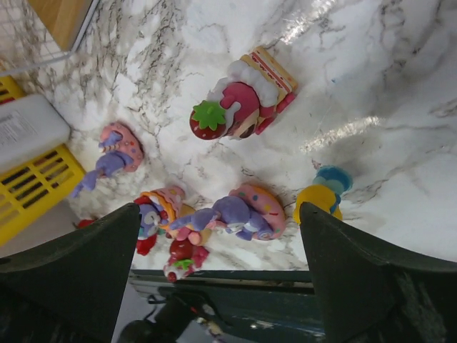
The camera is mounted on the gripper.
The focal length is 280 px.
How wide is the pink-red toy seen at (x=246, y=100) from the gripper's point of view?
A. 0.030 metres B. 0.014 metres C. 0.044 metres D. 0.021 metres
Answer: C
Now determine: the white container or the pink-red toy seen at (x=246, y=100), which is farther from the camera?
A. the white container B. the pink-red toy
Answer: A
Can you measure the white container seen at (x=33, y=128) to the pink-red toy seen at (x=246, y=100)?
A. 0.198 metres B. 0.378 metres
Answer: B
